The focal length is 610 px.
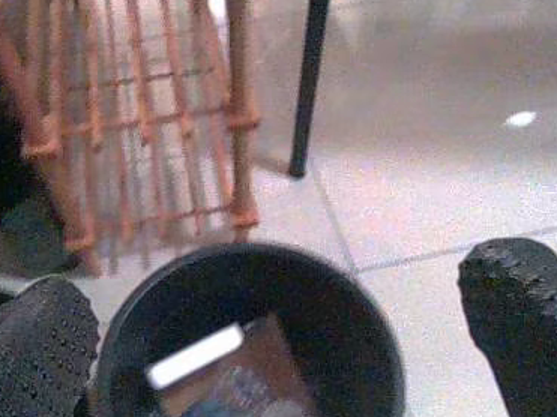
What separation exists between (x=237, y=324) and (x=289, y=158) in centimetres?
33.8

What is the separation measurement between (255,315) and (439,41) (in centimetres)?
62.0

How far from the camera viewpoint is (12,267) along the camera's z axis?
2.465ft

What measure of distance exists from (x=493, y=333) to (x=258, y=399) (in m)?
0.455

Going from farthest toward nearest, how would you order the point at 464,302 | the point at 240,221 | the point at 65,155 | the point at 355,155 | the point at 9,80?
the point at 355,155, the point at 240,221, the point at 65,155, the point at 9,80, the point at 464,302

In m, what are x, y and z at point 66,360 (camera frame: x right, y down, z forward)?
(-0.032, 0.023, 0.088)

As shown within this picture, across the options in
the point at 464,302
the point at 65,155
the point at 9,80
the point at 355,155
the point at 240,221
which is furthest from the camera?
the point at 355,155

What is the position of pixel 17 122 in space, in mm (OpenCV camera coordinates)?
(-239, -79, 544)

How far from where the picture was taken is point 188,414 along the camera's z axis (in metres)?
0.531

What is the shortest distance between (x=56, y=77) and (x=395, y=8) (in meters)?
0.646

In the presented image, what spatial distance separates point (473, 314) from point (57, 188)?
0.560m

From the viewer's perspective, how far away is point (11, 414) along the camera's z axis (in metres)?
0.068

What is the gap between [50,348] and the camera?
8.2 centimetres

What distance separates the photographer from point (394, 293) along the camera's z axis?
30.57 inches

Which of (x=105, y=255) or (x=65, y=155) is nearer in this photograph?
(x=65, y=155)

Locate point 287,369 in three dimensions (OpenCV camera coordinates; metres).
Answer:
(0.008, 0.161, 0.598)

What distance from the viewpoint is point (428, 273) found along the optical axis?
2.606 feet

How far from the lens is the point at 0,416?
0.214 ft

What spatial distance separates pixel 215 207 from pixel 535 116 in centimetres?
51.5

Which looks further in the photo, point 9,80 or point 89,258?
point 89,258

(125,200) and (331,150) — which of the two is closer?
(125,200)

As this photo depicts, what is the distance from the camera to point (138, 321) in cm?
51.7

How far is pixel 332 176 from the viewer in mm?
867
